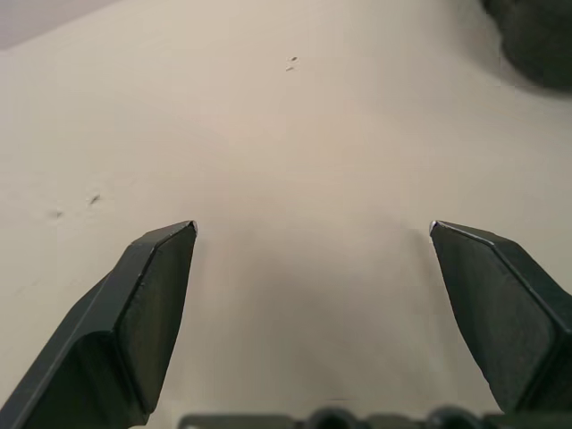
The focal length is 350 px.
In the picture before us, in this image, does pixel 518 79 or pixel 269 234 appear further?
pixel 518 79

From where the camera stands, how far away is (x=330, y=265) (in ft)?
0.354

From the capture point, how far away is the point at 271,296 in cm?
10.3

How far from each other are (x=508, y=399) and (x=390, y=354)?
2.8cm

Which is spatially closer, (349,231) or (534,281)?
(534,281)

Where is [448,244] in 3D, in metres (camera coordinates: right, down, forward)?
(0.043, 0.007, 0.094)

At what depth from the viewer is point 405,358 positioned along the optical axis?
0.089 meters

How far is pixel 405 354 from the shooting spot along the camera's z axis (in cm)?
8.9

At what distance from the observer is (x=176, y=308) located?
0.081m

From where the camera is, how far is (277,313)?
10.0 cm

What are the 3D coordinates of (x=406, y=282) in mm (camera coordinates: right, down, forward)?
(34, 19, 100)

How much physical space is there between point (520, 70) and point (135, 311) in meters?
0.173

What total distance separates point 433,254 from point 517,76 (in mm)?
100

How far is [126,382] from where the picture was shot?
0.063m

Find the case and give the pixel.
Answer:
[536, 35]

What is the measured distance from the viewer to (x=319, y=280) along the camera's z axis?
0.106 m

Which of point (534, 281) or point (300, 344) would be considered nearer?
point (534, 281)
